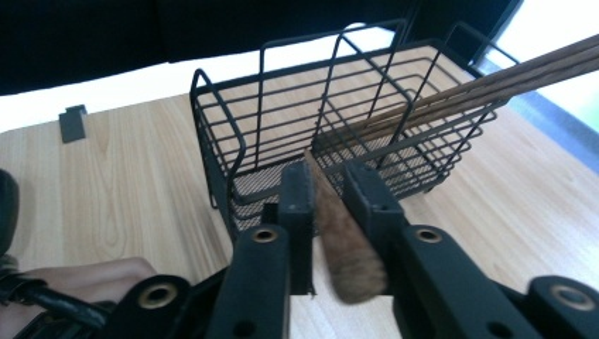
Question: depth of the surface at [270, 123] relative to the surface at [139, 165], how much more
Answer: 0.054 m

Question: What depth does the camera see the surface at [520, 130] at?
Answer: 0.396 m

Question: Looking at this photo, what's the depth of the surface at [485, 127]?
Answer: 0.391 m

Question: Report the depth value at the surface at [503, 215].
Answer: 0.308 m

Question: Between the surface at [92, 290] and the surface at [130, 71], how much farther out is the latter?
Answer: 0.910 m

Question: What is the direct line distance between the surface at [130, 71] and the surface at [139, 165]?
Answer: 0.931 m

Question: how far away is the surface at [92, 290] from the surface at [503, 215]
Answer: 0.346 m

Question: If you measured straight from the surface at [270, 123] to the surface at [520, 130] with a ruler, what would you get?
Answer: 0.323 m

